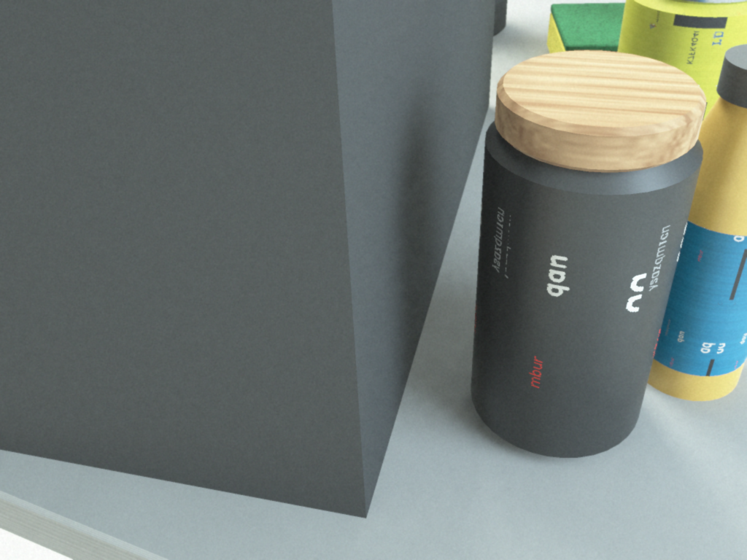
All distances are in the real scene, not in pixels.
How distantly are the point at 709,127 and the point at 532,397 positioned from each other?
4.66 inches

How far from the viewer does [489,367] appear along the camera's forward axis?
302 mm

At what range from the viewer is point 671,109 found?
0.23 m

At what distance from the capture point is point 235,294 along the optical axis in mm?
240

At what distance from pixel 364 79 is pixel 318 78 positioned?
0.090 feet

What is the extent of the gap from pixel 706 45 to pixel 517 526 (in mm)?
319

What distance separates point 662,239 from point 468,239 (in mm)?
197

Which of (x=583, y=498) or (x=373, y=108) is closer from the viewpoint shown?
(x=373, y=108)

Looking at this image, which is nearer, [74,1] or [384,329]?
[74,1]

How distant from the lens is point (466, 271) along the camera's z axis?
418mm

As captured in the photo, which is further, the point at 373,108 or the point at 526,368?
the point at 526,368

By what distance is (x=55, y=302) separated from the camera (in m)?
0.26

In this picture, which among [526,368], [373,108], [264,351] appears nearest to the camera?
[373,108]

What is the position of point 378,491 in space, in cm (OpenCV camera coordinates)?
(0.2, 8.3, 30.3)

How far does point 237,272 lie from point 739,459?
216 mm

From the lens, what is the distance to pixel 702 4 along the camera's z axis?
44.7cm

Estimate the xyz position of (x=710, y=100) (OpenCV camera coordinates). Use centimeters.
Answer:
(20.8, -11.1, 47.6)

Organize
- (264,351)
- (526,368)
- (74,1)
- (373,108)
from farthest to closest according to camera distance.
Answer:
(526,368) → (264,351) → (373,108) → (74,1)

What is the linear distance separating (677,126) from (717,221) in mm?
72

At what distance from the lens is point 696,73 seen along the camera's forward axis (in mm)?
466

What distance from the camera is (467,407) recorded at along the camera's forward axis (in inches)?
13.29

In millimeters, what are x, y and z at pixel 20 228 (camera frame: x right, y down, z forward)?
(-112, -16, 246)

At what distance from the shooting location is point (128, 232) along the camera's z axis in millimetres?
235
